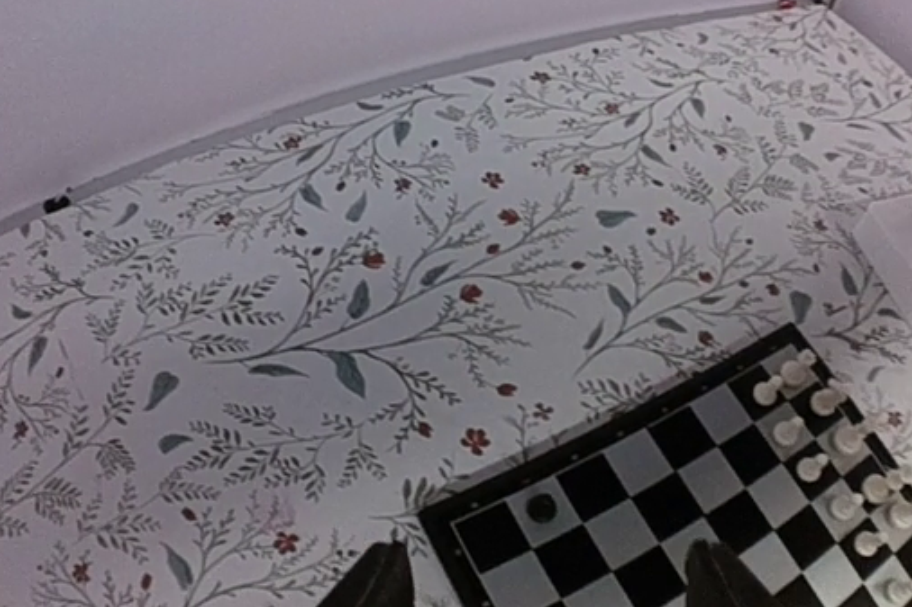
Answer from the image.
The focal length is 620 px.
[request] How much further along its pointing direction must the tool tip go to reach the level of the checkered board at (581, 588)?
a: 0.128 metres b: 0.276 metres
[reply] a
[request] How much further along its pointing direction must the tool tip go to reach the level of the black pawn at (541, 507)?
a: 0.301 metres b: 0.543 metres c: 0.167 metres
[reply] c
[request] How much further along its pointing direction must the tool tip go to reach the level of the floral cloth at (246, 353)?
a: 0.044 metres b: 0.240 metres c: 0.078 metres d: 0.137 metres
[reply] b
